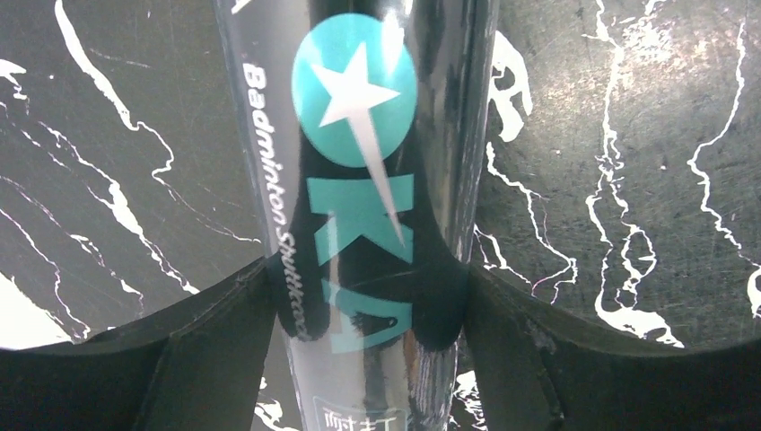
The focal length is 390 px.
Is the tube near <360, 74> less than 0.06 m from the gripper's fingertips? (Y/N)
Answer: N
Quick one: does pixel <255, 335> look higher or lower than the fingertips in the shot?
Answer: lower
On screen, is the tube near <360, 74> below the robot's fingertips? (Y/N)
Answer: N
